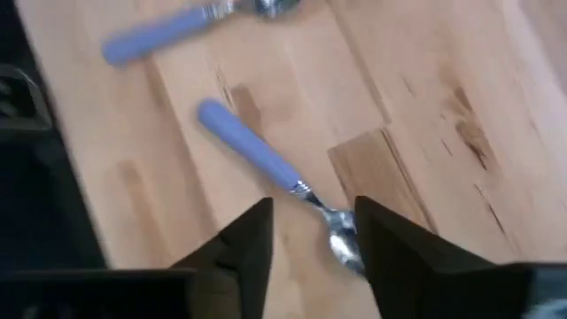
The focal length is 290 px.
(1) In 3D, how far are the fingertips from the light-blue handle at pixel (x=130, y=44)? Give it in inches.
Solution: Approximately 7.2 inches.
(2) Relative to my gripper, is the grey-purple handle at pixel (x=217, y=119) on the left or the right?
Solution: Left for the grey-purple handle at pixel (x=217, y=119).
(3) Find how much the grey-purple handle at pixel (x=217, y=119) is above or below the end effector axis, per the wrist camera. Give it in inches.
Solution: Target offset 0.6 inches up.
